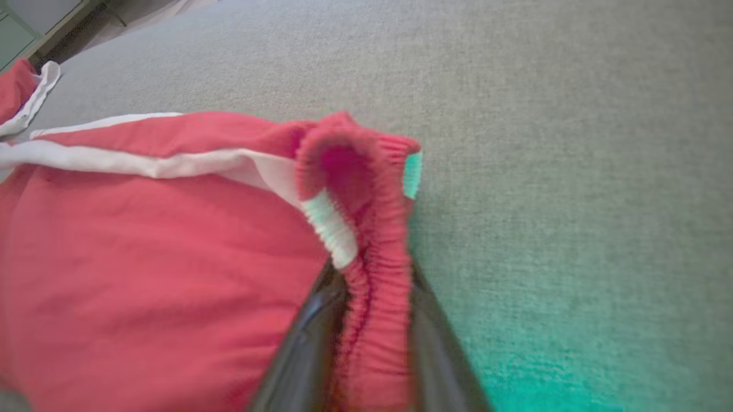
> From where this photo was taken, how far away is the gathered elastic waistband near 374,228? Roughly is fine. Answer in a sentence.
The camera is 9 centimeters from the gathered elastic waistband near 374,228.
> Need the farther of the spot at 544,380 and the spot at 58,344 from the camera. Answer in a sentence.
The spot at 58,344 is farther.
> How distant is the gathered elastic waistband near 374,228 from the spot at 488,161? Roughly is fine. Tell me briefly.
Close to 5 centimeters.
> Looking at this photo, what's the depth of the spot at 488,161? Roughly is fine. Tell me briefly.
Close to 10 centimeters.
